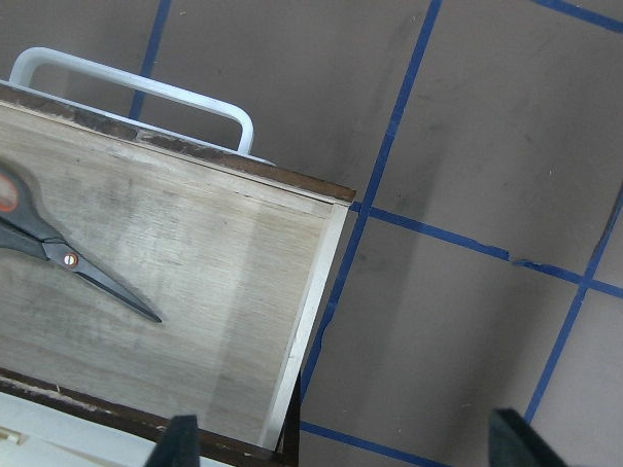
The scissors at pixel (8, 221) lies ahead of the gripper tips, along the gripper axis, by 20 cm.
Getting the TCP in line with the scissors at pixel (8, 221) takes 23 cm left and 6 cm up.
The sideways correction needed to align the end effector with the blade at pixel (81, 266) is 18 cm left.
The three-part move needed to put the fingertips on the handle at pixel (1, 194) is 24 cm left, 8 cm up and 21 cm forward.
